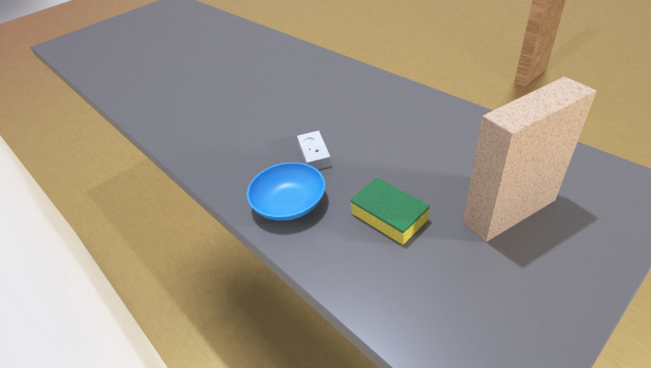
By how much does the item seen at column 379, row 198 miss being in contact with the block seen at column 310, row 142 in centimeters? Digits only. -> 10
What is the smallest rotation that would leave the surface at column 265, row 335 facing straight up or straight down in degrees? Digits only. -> 0
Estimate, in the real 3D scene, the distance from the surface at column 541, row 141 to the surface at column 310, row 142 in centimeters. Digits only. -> 39
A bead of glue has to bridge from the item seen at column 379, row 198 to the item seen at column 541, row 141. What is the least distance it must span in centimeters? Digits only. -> 5
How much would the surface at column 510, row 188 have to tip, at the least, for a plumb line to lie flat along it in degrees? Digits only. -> 0
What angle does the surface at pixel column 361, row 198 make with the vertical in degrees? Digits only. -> 90
